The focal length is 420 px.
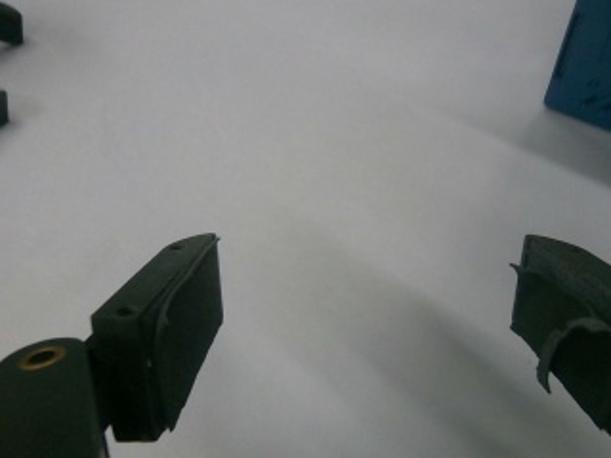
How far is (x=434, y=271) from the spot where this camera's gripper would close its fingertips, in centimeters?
4.1

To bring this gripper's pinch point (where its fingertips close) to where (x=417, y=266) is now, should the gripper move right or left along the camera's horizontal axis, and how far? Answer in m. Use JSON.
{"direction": "right", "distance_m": 0.024}

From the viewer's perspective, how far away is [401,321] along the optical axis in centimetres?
13.6

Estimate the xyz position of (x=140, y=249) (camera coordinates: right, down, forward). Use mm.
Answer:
(-70, 8, 180)

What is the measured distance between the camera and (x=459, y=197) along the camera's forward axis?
0.151m

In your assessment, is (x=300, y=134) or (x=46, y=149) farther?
(x=46, y=149)

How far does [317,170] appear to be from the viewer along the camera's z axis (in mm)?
173

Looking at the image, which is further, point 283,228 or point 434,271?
point 283,228

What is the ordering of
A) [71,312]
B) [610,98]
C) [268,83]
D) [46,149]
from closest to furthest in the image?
[610,98] → [71,312] → [268,83] → [46,149]

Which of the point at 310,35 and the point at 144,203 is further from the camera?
the point at 310,35

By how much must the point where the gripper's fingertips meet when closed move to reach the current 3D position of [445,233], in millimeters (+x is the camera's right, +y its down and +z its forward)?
(35, -5, 34)

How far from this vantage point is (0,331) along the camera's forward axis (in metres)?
0.176

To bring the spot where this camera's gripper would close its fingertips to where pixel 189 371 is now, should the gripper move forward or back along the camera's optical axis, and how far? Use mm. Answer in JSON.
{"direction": "back", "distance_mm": 31}

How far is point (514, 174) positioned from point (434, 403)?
0.284 feet

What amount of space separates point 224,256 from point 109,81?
5.77 inches

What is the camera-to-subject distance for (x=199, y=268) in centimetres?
8.6

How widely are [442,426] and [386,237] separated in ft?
0.211

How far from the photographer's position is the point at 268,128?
0.193 meters

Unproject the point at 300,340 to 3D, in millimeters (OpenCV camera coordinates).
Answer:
(-1, 38, 142)

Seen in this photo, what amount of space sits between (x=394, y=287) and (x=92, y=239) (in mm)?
134

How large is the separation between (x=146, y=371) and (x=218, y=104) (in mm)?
167

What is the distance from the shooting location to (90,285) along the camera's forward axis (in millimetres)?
178

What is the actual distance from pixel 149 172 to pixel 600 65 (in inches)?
7.32

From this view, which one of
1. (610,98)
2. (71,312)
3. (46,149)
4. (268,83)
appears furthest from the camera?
(46,149)

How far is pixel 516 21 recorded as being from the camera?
186 millimetres

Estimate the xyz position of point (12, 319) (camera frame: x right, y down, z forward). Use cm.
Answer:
(-12.2, 3.8, 17.9)

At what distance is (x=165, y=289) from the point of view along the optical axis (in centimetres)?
7.3
